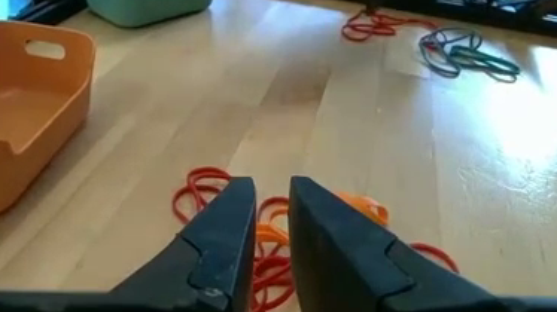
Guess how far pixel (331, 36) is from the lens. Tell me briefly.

53.2 cm or so.

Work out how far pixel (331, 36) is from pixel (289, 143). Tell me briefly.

I'd say 21.7 cm.

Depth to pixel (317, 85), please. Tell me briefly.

Around 43.6 cm.

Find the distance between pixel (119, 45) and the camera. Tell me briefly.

Close to 45.0 cm.

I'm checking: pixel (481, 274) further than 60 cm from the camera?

no

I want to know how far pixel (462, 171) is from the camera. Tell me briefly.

Close to 36.0 cm.

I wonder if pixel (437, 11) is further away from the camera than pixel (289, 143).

yes

